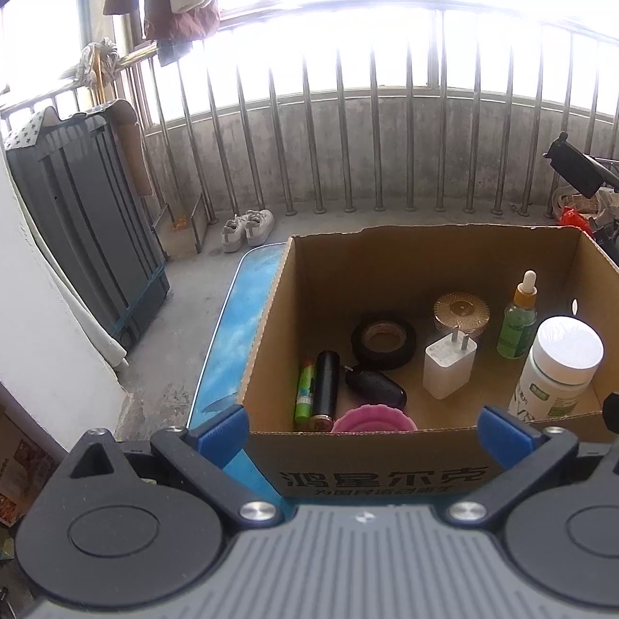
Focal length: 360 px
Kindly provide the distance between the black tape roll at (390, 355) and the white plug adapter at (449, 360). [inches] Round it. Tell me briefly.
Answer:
Roughly 3 in.
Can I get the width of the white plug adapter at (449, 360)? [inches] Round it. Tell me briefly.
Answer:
About 2 in across.
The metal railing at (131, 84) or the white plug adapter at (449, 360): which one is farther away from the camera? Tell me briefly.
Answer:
The farther one is the metal railing.
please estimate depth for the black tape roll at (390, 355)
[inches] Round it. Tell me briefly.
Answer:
I'd say 14 in.
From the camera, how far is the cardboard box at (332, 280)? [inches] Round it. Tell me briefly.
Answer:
15 in or so.
